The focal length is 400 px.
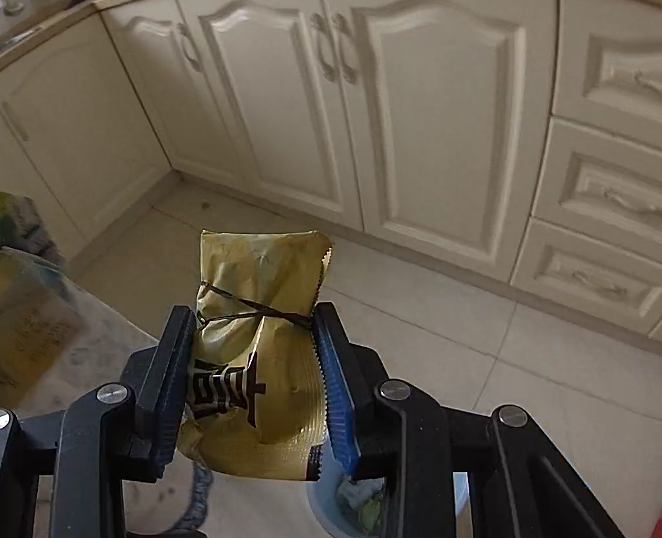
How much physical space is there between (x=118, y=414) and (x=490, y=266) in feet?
2.94

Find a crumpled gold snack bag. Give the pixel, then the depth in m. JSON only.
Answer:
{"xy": [258, 337], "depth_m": 0.108}

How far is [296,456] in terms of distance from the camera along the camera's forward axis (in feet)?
0.34

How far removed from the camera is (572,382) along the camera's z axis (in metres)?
0.78

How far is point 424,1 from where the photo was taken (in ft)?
1.61

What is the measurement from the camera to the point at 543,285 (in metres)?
0.81

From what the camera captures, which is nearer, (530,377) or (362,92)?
(362,92)

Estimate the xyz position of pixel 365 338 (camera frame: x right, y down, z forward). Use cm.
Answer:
(8.4, 16.2, 93.7)

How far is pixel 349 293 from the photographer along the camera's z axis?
1.02m

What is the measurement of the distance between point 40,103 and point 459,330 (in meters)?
1.26

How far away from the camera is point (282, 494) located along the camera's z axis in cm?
72.7

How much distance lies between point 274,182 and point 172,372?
40.76 inches

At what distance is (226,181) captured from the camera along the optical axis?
1210 millimetres

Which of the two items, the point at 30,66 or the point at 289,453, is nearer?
the point at 289,453

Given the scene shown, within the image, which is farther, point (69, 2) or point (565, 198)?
point (69, 2)

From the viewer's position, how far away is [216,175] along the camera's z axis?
1213 mm

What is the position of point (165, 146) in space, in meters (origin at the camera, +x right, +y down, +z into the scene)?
(-0.566, -0.421, 1.260)

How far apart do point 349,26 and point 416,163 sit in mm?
293
